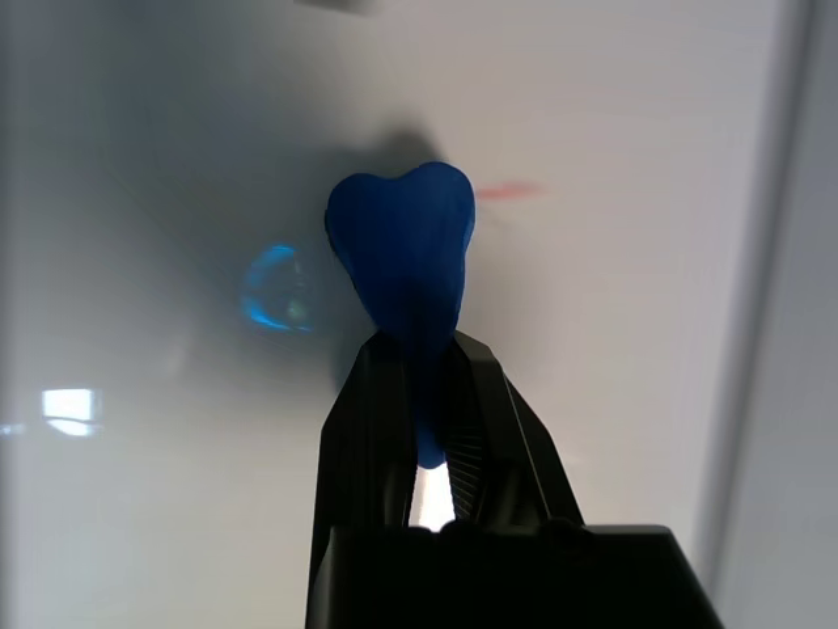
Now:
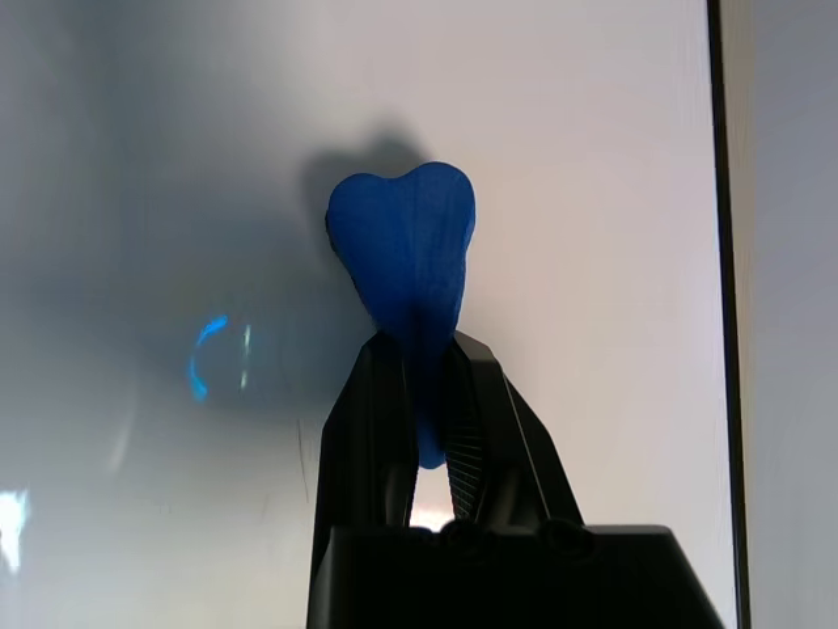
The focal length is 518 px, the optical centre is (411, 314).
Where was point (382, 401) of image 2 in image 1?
on the gripper
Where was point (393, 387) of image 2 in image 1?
on the gripper
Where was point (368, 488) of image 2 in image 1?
on the gripper
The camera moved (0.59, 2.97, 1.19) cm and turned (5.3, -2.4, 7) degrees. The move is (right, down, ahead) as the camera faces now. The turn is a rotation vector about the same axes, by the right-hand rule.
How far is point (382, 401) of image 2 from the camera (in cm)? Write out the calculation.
Same point in image 1: it moves with the camera, so can't triangulate
Depth by eye: about 9.5 cm
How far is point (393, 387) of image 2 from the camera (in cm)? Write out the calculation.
Same point in image 1: it moves with the camera, so can't triangulate
Depth by eye: about 9.9 cm
